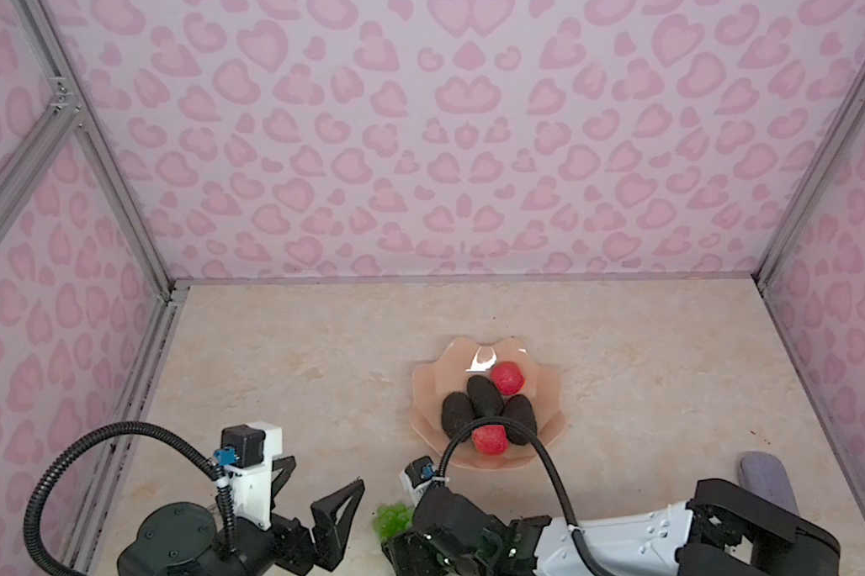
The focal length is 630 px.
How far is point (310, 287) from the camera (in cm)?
124.2
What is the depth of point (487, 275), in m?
1.268
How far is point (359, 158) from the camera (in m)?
1.069
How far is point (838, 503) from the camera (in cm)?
93.7
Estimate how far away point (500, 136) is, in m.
1.036
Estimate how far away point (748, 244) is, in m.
1.213
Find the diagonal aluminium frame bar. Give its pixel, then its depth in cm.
(57, 108), 92.1 cm
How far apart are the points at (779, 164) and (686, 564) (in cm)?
85.7
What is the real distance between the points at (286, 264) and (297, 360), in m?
0.234
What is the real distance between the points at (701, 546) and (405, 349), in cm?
70.8
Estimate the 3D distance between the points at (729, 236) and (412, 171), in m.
0.620
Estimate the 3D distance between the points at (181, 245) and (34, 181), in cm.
37.6
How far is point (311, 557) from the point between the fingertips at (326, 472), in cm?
9.7
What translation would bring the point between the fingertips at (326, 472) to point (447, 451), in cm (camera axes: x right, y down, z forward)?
13.1, -0.1, 12.0
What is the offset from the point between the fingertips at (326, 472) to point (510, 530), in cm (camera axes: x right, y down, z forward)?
20.0, 7.3, 3.9
